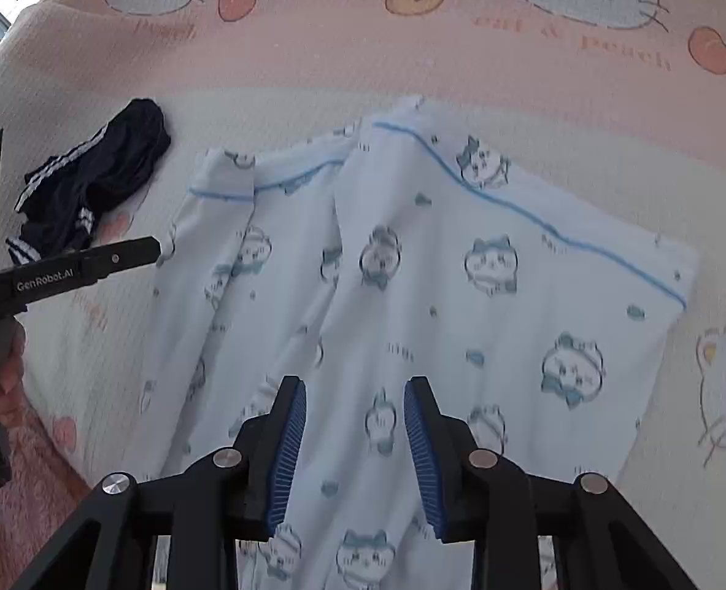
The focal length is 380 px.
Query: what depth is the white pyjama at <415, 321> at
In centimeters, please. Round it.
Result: Roughly 23 centimeters.
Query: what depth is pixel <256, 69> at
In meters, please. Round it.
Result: It's roughly 0.37 meters from the lens.
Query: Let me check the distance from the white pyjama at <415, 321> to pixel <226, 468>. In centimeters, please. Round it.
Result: About 17 centimeters apart.
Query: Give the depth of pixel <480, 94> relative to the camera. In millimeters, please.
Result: Looks like 298 millimeters.
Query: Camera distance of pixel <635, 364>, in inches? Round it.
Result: 8 inches, roughly.
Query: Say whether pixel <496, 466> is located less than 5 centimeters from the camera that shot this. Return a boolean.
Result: False
